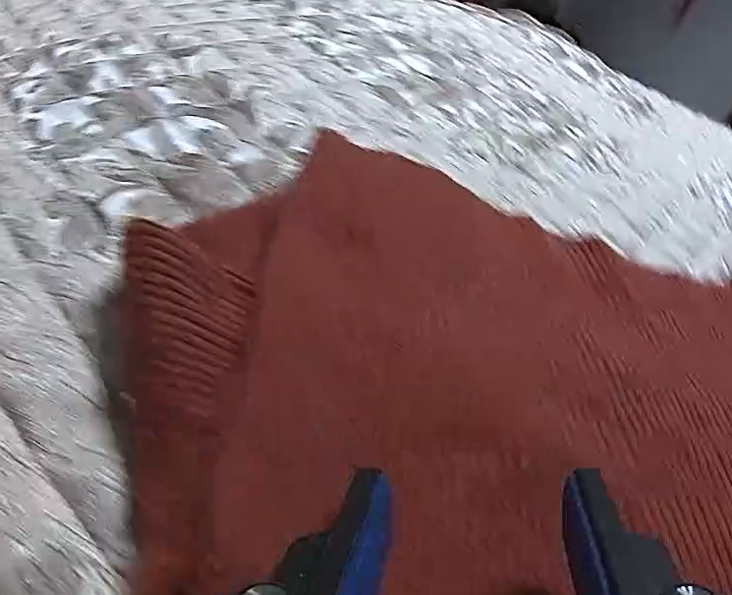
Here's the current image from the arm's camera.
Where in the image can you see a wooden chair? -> wooden chair not visible
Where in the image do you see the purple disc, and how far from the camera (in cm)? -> purple disc not found
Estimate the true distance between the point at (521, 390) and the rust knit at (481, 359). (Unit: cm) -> approximately 1.5 cm
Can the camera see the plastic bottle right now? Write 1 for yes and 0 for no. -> 0
